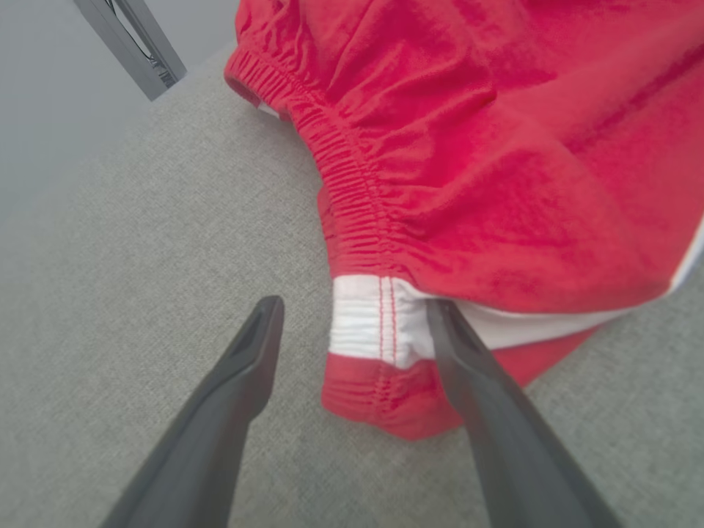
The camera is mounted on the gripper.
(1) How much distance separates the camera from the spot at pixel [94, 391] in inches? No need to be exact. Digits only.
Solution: 5
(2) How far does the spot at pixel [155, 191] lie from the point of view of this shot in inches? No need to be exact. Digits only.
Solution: 8
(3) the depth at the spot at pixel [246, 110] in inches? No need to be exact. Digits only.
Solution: 9
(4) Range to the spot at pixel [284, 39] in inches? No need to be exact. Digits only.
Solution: 6
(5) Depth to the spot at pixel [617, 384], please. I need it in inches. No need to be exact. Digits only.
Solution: 4
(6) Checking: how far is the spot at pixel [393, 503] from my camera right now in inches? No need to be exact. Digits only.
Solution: 4
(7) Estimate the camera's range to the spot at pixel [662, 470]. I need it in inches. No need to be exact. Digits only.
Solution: 4
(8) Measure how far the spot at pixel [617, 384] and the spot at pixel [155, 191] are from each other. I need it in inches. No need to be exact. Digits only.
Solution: 9
